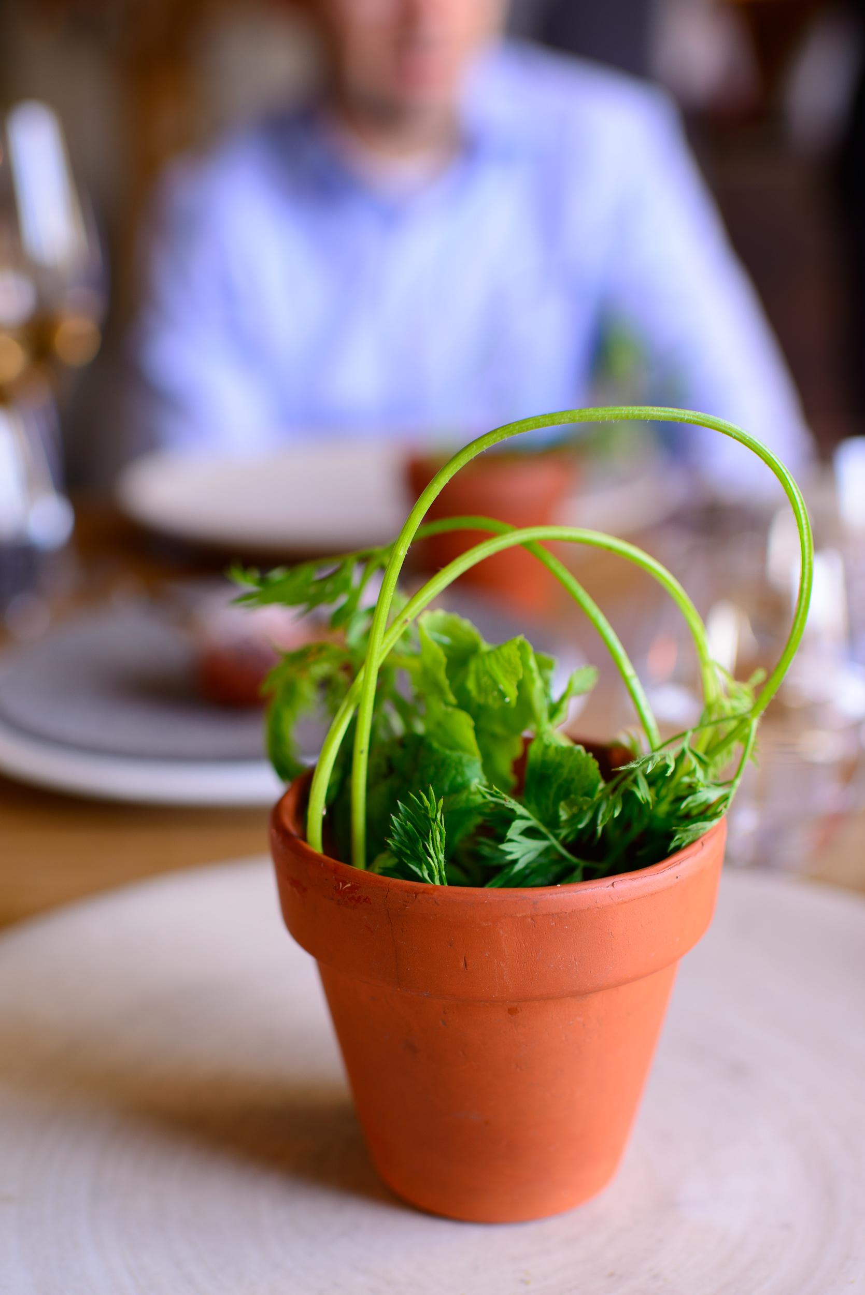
* **the carrot top greens seen at (490, 711) observed depth:** 16.0 inches.
* **the light blue shirt seen at (455, 276) observed depth:** 55.2 inches.
* **the terracotta flower pot seen at (494, 1016) observed depth:** 15.2 inches.
